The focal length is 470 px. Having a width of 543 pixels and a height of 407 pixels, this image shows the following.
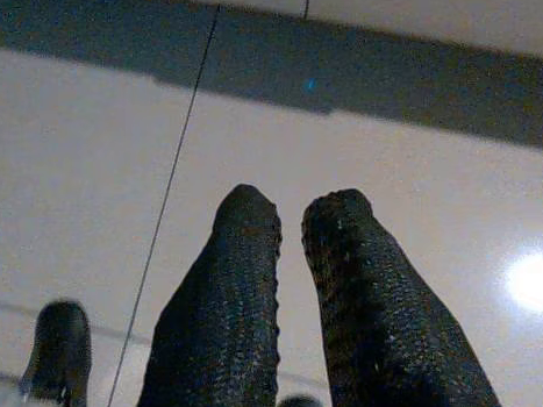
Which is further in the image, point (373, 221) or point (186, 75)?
point (186, 75)

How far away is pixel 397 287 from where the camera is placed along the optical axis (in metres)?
0.067

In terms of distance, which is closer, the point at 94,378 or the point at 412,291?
the point at 412,291

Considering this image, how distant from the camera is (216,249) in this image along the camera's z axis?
75 millimetres

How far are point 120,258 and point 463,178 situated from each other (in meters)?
0.498

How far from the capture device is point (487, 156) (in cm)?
67.2

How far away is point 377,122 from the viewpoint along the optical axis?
2.229ft

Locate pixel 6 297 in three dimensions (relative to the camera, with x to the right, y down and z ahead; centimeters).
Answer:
(-36.6, 12.9, 64.2)

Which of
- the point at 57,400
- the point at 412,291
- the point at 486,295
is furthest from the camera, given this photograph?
the point at 486,295

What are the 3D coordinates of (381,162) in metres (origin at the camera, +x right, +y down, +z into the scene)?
(0.158, -0.060, 0.668)

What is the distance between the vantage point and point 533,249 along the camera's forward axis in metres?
0.648

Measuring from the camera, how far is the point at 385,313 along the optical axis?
6.4cm

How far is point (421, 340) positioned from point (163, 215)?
0.626 meters

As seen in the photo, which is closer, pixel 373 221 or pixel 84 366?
pixel 373 221

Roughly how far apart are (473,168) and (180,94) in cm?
44.5

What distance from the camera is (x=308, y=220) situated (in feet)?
0.320

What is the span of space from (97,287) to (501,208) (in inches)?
22.60

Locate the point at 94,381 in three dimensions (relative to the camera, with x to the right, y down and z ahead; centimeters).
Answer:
(-23.0, 23.2, 61.4)

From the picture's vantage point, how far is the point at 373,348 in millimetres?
63

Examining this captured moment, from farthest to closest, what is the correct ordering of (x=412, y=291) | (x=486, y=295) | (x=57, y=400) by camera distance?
(x=486, y=295) → (x=57, y=400) → (x=412, y=291)

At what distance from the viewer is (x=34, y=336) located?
0.623 meters

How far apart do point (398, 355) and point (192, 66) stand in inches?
27.57

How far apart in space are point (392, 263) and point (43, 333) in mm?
623
